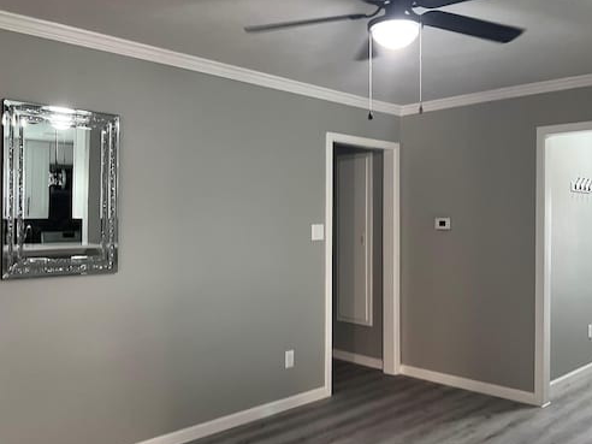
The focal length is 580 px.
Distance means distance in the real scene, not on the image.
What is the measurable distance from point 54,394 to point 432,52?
2.86 m

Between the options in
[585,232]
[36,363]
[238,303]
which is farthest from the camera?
[585,232]

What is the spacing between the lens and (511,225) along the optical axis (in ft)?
14.5

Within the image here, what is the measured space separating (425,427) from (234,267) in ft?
5.54

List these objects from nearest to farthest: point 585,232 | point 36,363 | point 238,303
point 36,363, point 238,303, point 585,232

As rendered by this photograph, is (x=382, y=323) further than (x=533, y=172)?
Yes

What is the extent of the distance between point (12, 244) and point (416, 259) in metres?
3.26

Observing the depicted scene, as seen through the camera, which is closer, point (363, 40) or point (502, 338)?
point (363, 40)

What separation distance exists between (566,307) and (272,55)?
10.7 ft

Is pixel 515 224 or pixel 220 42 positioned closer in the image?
pixel 220 42

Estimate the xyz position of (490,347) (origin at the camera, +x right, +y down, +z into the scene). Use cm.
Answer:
(156, 101, 455)

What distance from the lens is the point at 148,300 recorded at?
11.5ft

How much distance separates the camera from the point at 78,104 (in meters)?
3.22

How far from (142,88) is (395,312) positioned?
294 cm

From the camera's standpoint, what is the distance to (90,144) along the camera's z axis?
128 inches

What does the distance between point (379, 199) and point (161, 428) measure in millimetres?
2755

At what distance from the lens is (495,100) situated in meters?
4.49

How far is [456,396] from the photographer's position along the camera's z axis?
452 centimetres

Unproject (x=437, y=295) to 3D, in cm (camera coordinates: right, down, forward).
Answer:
(122, 63, 491)

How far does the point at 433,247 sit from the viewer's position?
16.2 ft

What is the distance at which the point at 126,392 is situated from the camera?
3.41m

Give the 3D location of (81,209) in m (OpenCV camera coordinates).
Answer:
(-1.17, -0.06, 3.21)

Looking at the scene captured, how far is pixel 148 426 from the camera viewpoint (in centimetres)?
351
